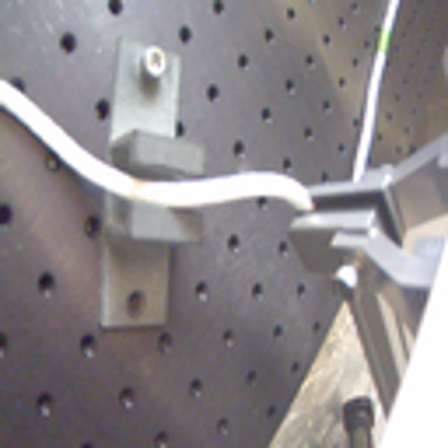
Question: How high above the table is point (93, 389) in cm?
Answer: 0

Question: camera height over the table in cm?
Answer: 14

